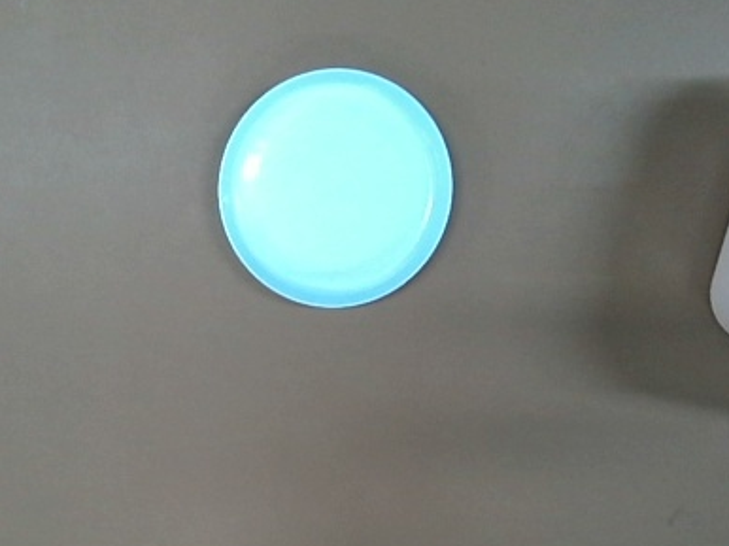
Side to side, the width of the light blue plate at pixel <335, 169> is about 18.5 cm.
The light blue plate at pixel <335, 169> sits 59.0 cm from the camera.
